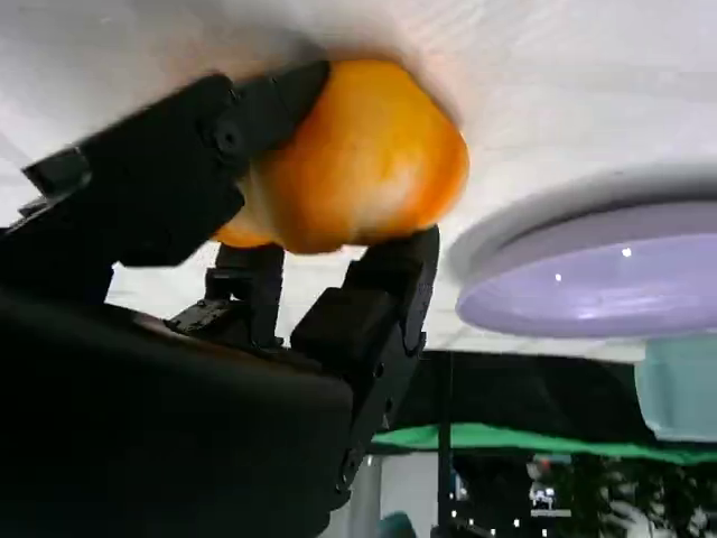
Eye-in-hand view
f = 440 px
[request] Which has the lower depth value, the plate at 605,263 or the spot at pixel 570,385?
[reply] plate at 605,263
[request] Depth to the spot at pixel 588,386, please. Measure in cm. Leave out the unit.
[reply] 92.6
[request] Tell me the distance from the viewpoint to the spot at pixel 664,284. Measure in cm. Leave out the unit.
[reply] 28.6
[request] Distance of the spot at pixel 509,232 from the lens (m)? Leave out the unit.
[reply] 0.231
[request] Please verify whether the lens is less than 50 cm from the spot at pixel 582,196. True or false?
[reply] true
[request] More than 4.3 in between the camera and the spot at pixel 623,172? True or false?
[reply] true
